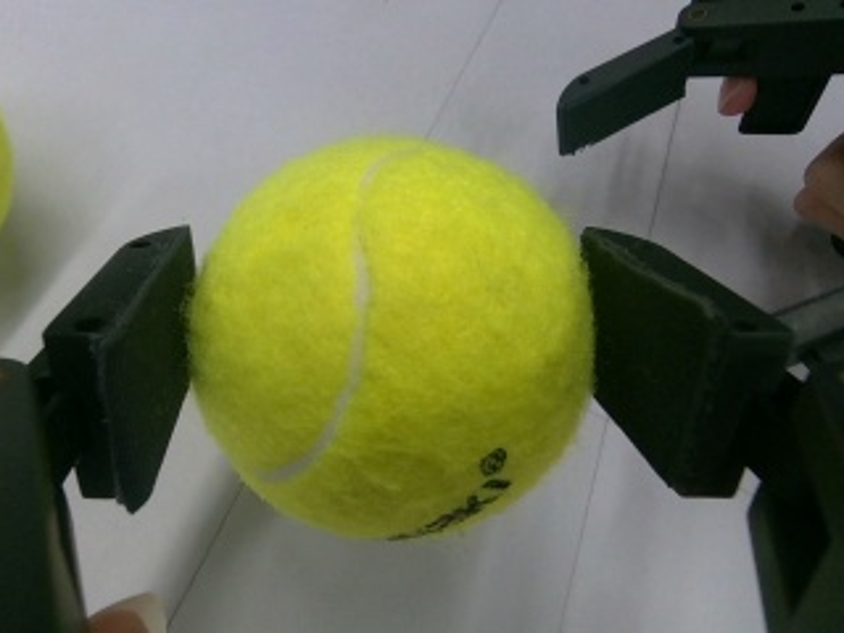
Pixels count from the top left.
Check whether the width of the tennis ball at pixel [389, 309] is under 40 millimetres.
no
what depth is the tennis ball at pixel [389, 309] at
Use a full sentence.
From the lens, the tennis ball at pixel [389, 309] is about 77 millimetres away.
